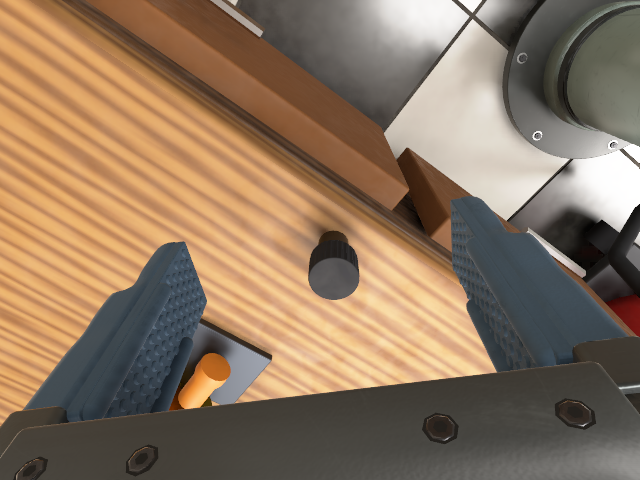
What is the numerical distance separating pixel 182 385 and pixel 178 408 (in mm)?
36

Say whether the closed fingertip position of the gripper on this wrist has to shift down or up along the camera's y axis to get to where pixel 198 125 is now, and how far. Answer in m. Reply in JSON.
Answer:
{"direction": "up", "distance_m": 0.123}

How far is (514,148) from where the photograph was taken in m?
1.208

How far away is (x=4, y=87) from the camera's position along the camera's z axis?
16.41 inches

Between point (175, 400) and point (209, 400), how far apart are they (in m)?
0.051

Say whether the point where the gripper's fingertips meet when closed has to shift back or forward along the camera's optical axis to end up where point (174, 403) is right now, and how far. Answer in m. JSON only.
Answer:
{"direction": "forward", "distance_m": 0.403}

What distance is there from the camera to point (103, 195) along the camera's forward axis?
46.9 cm

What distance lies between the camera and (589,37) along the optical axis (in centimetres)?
94.8

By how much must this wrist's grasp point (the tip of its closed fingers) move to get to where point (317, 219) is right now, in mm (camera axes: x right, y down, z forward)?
(-3, -29, 324)

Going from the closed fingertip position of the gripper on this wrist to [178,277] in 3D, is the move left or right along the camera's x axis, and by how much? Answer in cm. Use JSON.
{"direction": "left", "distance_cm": 4.8}

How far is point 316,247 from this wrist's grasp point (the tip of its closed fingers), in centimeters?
29.3

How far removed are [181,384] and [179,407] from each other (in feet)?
0.117

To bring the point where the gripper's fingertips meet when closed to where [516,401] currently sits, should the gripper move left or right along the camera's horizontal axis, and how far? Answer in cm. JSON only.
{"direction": "right", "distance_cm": 2.8}

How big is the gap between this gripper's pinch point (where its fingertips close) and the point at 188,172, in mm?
343

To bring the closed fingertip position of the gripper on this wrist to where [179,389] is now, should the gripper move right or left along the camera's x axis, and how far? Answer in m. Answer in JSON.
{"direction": "left", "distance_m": 0.195}

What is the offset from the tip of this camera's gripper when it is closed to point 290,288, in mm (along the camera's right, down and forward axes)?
(-37, 56, 370)

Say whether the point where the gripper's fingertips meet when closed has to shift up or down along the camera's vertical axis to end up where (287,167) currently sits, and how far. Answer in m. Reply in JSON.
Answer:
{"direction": "up", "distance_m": 0.084}

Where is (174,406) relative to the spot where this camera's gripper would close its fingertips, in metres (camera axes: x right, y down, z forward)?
(-0.194, 0.217, 0.400)

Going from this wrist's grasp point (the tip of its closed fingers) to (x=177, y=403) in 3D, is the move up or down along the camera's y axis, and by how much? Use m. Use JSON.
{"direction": "down", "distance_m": 0.215}

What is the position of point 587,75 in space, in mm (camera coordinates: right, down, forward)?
(590, -363, 918)
